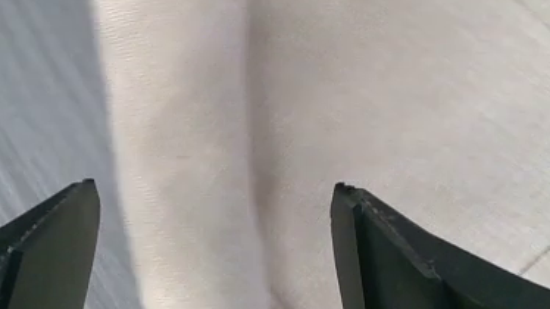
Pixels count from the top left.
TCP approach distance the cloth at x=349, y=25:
0.074 m.
